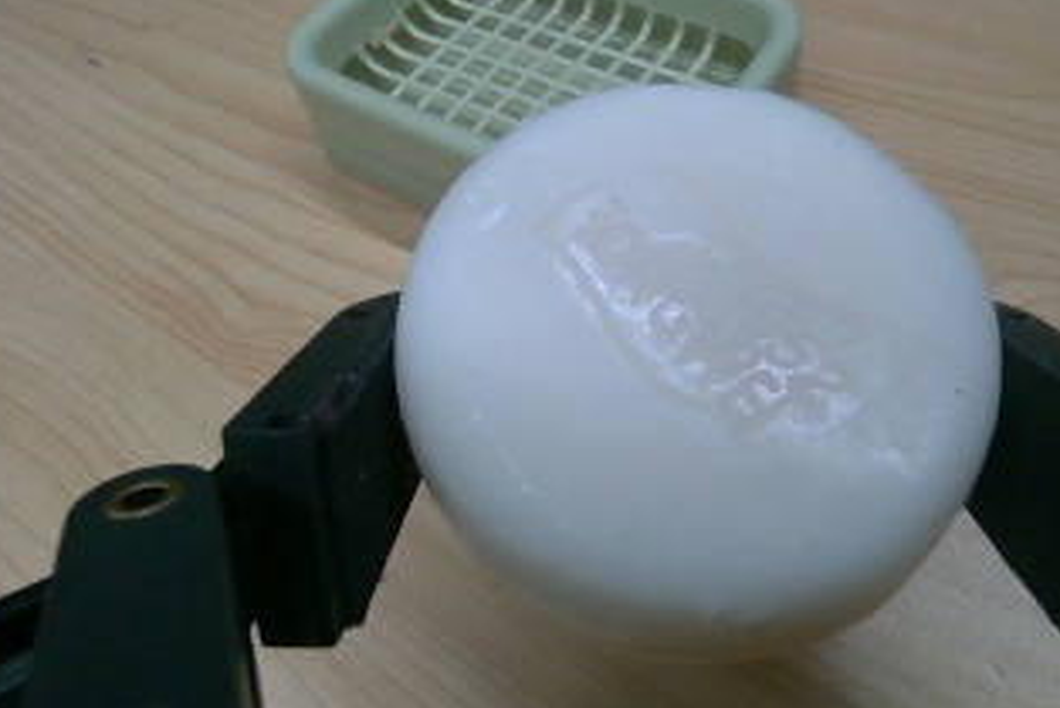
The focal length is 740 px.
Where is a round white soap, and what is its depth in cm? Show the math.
Position in the image: (699, 340)
Edge pixels: (397, 372), (997, 372)
Size in pixels = 997 - 397 = 600 px
True size ≈ 6.0 cm
Distance from the camera = focal length * true size / size in pixels = 740 * 6.0 / 600 = 7.4 cm
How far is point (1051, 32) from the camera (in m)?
0.218
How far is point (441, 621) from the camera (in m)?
0.142
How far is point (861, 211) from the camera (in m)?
0.076
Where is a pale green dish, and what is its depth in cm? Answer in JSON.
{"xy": [513, 15], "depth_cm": 21.5}
